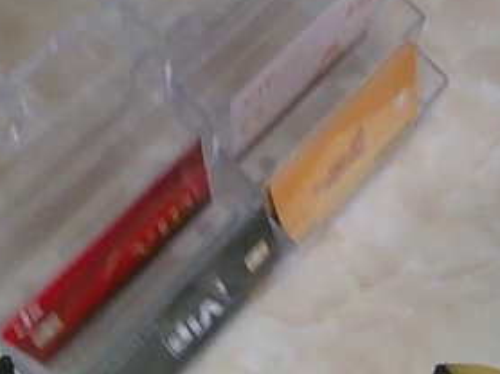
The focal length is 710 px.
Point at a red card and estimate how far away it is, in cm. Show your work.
Position in the image: (116, 258)
Opposite edges: (19, 348), (206, 172)
Size in pixels = sqrt((206 - 19)^2 + (348 - 172)^2) = 257 px
Real size ≈ 8.2 cm
Depth = focal length * real size / size in pixels = 710 * 8.2 / 257 = 22.7 cm
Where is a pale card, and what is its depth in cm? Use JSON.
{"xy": [294, 60], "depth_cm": 25.3}
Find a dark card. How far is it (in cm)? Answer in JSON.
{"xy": [187, 320], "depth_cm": 24.5}
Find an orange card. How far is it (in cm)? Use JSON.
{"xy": [348, 150], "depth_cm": 27.6}
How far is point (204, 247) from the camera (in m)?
0.262
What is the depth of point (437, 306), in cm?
29.6
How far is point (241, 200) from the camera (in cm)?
26.4
